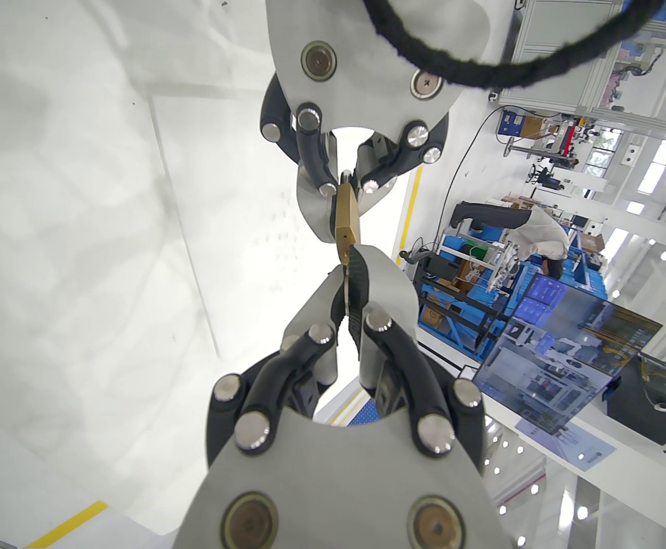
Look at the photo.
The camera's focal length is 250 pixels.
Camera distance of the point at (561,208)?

Approx. 5528 mm

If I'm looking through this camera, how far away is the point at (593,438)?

Approx. 2269 mm

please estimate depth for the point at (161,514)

Approx. 379 mm

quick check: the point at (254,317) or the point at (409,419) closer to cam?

The point at (409,419)

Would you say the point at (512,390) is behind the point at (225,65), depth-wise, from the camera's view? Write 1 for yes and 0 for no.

1

